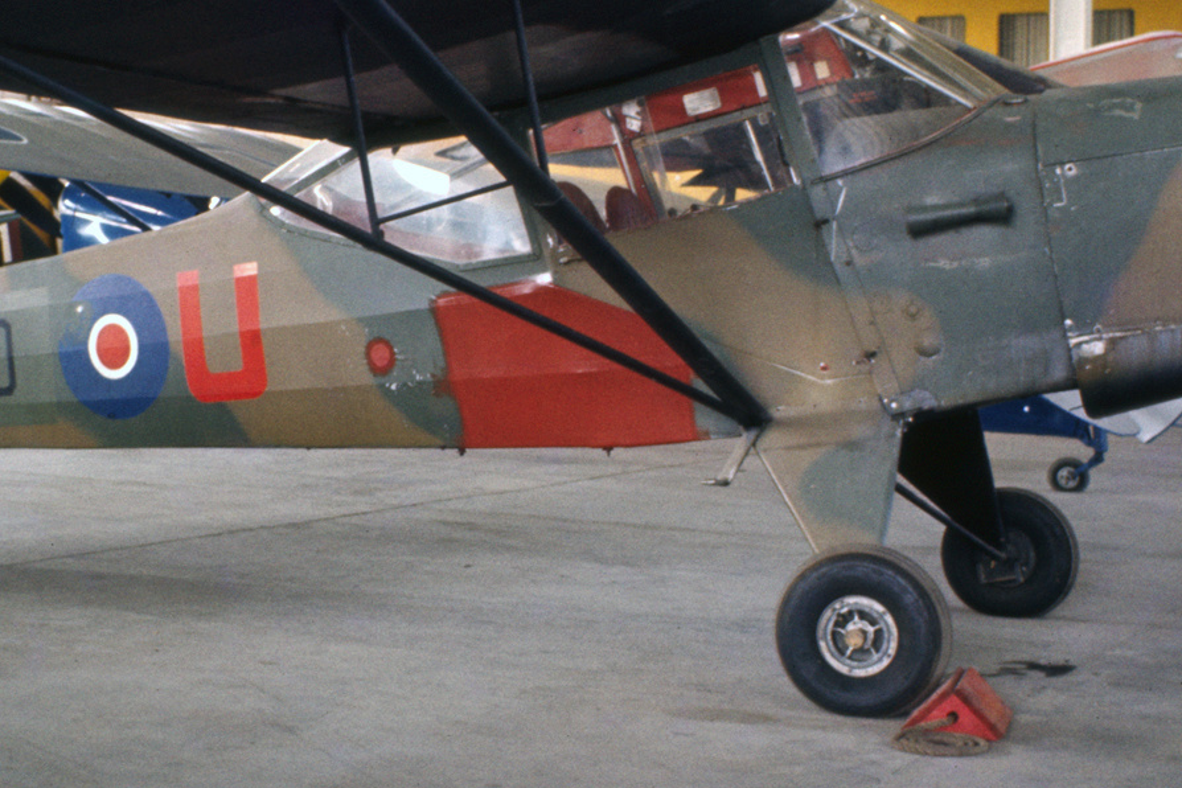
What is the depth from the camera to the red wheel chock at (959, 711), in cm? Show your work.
Opposite edges: (901, 750), (981, 675)
True size across the line of sight: about 25.4 cm
Apparent size = sqrt((981 - 901)^2 + (750 - 675)^2) = 110 px
Focal length: about 1540 px
Distance = focal length * true size / apparent size = 1540 * 25.4 / 110 = 355.6 cm
